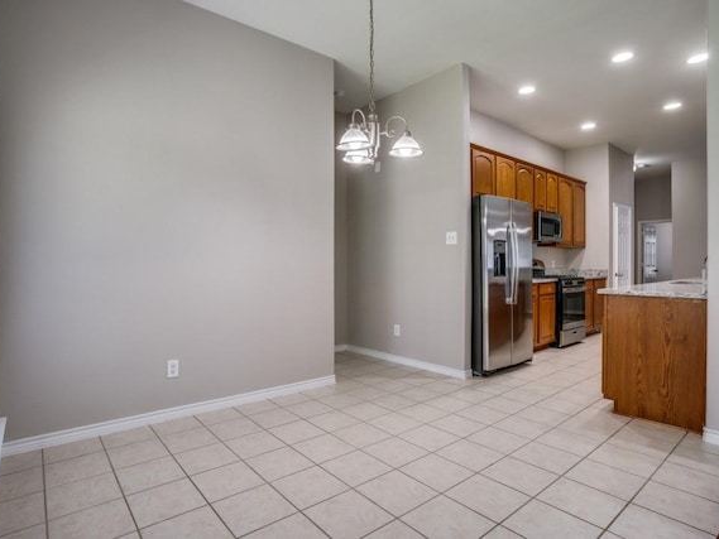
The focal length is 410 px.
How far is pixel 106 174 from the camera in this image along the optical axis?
2.61 metres

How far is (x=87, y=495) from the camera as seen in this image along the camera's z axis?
1955mm

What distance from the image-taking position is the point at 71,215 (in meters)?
2.49

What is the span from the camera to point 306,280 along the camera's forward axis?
11.9ft

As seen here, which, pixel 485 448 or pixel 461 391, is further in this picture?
pixel 461 391

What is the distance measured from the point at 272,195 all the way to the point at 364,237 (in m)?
1.78

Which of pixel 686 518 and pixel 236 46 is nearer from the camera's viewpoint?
pixel 686 518

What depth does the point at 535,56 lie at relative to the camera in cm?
383

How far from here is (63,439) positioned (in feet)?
8.12

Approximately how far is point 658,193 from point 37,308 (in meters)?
11.0

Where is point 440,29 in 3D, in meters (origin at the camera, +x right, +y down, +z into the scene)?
(0.65, -1.95, 3.36)

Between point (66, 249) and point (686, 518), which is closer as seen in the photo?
point (686, 518)

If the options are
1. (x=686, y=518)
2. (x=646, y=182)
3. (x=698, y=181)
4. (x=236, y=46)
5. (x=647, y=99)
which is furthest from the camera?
(x=646, y=182)

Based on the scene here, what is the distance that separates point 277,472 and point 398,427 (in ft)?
3.09

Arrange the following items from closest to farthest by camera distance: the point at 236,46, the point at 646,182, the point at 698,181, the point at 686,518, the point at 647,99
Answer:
the point at 686,518 < the point at 236,46 < the point at 647,99 < the point at 698,181 < the point at 646,182

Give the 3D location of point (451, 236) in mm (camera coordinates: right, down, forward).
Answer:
(904, -324, 4090)

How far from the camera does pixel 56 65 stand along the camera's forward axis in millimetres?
2440

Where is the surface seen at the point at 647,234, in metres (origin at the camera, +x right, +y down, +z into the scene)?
(6.76, -0.83, 9.92)

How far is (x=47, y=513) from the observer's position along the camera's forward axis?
181cm

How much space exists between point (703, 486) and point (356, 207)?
389cm

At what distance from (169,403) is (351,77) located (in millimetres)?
3449

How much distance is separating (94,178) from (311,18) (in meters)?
1.99

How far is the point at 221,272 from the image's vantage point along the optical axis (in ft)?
10.2
